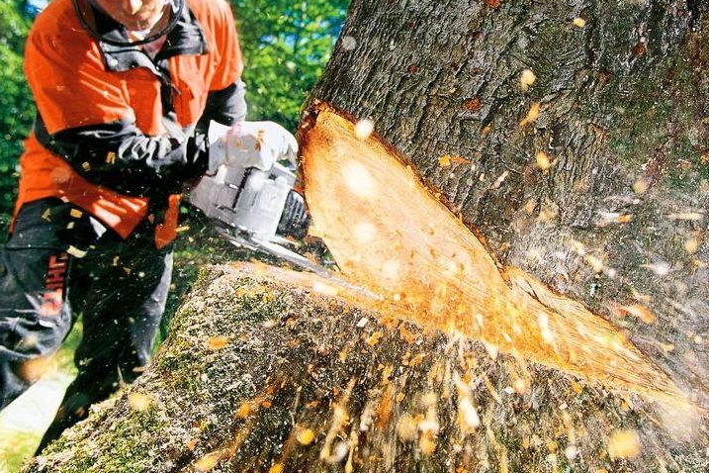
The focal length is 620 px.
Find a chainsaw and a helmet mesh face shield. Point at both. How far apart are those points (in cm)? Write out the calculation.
Chainsaw: at (257, 211), depth ≈ 125.1 cm
Helmet mesh face shield: at (132, 6), depth ≈ 123.1 cm
Gap across the image ≈ 47.6 cm
Depth gap = 125.1 − 123.1 = 2.0 cm
Total distance = √(gap across the image² + depth gap²) = √(47.6² + 2.0²) = 47.6 cm
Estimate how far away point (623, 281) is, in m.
0.78
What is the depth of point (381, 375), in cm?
86.7
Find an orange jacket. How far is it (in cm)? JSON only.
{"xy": [128, 113], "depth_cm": 124.0}
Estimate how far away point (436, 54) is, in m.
0.84
